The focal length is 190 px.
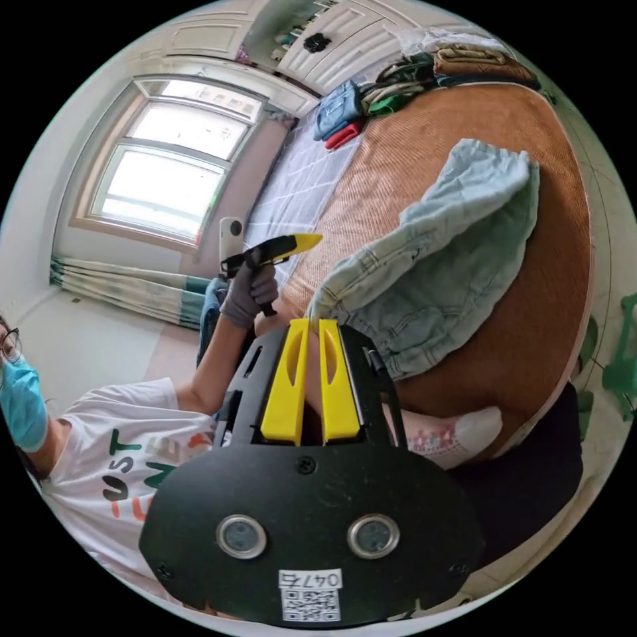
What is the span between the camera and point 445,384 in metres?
0.199

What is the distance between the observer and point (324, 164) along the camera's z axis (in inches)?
25.17

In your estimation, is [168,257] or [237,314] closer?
[237,314]

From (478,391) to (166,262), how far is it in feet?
7.346

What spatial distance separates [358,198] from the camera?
422mm

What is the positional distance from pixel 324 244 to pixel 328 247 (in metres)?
0.025

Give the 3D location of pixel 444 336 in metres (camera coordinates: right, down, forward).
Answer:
(0.153, 0.015, 0.198)

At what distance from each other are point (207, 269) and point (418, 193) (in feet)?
6.433

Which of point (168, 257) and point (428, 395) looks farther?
point (168, 257)

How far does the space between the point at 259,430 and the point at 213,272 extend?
206.3cm

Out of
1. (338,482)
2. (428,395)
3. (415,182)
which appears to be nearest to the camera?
(338,482)

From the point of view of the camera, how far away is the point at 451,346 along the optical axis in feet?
0.632

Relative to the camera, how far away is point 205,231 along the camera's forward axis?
148.6 centimetres

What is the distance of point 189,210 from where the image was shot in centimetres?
150.6

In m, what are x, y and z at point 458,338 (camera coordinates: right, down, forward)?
(0.166, 0.016, 0.187)

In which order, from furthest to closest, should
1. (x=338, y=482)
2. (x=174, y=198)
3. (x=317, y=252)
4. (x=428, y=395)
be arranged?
(x=174, y=198) > (x=317, y=252) > (x=428, y=395) > (x=338, y=482)

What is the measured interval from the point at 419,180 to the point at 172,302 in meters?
1.941

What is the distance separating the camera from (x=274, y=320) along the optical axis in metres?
0.410

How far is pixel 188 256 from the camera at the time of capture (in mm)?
1508

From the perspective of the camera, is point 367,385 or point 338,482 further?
point 367,385

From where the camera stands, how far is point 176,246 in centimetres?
141.4

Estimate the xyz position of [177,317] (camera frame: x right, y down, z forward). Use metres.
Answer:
(-1.378, -0.069, 1.489)

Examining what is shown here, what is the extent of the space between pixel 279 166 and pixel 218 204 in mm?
683
